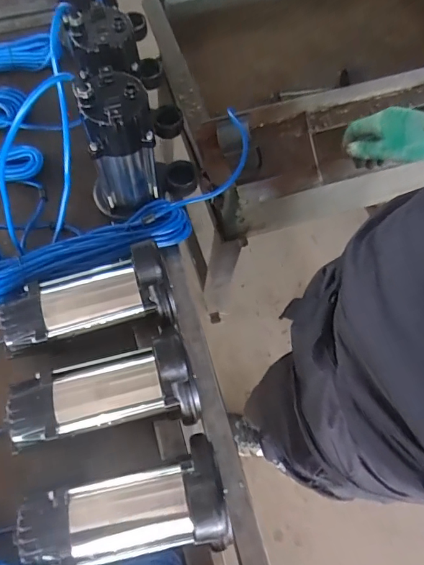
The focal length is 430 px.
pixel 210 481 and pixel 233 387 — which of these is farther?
pixel 233 387

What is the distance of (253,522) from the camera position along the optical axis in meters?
0.570

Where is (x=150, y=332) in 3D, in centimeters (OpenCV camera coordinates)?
(-9.0, 7.0, 60.6)

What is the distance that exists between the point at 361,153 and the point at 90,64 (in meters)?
0.402

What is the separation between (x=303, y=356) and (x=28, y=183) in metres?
0.538

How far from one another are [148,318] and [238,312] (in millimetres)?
874

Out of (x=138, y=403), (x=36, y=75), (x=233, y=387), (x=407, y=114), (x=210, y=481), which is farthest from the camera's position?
(x=233, y=387)

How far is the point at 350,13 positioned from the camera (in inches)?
41.81

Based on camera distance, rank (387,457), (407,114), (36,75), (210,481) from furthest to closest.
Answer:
(36,75)
(407,114)
(210,481)
(387,457)

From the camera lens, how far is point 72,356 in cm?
59.9

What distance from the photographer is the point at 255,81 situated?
1073 mm

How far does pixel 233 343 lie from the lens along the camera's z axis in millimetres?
1431

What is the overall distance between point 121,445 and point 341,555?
94.9cm

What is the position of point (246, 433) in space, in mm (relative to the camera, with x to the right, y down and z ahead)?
(94, 439, 1293)

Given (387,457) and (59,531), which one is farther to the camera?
(59,531)

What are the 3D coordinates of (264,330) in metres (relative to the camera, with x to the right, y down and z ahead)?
(0.167, 0.155, 1.462)

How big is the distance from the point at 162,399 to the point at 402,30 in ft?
3.383

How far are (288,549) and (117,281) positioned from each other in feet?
3.425

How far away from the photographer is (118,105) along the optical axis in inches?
19.43

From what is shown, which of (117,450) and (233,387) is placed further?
(233,387)

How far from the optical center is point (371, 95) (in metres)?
0.816

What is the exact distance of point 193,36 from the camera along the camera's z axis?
3.270 feet

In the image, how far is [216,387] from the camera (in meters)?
0.608
